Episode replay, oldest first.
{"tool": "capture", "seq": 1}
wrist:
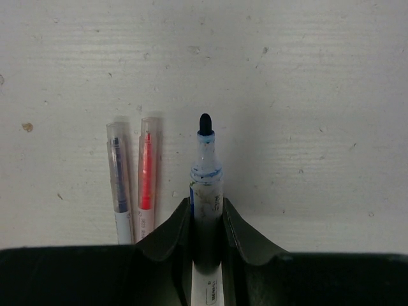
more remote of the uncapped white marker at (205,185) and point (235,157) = point (235,157)
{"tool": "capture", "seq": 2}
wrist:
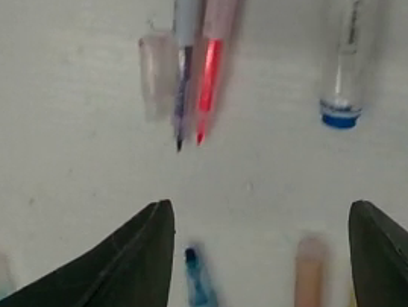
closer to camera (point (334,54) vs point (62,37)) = point (334,54)
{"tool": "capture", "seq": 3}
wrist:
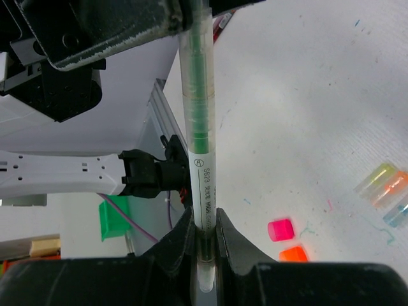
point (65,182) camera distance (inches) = 15.3
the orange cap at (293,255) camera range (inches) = 12.3
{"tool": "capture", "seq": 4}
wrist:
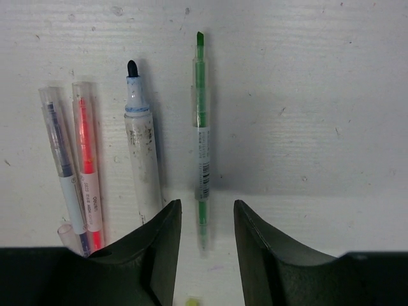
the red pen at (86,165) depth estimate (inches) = 5.9
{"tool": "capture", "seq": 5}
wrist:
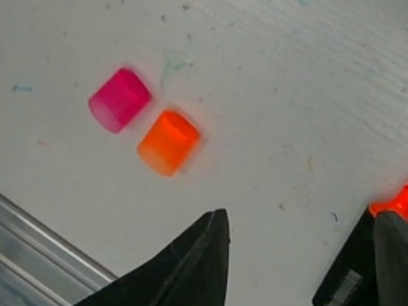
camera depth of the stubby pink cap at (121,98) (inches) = 13.7
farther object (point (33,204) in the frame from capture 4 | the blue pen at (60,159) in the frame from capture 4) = point (33,204) in the frame from capture 4
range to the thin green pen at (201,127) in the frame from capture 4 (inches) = 5.4
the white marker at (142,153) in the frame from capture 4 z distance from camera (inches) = 5.4
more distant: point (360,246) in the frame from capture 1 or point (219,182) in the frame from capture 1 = point (360,246) in the frame from capture 1
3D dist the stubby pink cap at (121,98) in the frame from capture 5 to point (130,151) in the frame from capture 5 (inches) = 1.5
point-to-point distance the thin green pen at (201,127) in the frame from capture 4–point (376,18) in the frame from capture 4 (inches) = 3.7
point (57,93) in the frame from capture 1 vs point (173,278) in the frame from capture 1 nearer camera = point (173,278) in the frame from capture 1
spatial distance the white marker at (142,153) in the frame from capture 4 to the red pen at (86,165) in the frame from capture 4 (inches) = 1.6
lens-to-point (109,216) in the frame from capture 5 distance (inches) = 15.7
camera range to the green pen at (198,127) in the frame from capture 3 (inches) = 3.1
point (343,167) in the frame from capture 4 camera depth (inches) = 5.7
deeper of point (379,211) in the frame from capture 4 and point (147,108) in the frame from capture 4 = point (379,211) in the frame from capture 4
